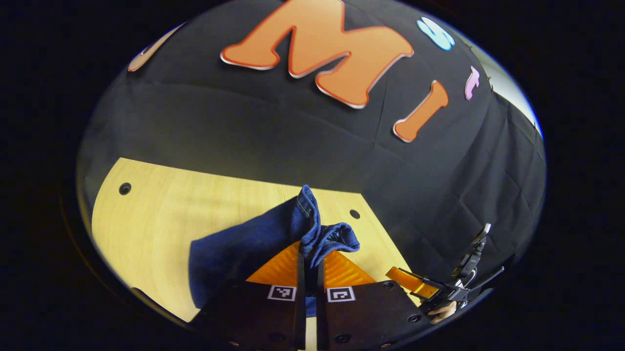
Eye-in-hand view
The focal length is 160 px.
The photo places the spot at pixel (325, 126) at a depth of 37.0 centimetres.
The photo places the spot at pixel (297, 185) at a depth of 53.7 centimetres.
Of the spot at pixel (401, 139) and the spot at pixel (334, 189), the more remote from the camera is the spot at pixel (334, 189).
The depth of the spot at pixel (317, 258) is 10.4 centimetres.
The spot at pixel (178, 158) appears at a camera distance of 32.2 centimetres.
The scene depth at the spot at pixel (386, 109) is 34.2 centimetres.
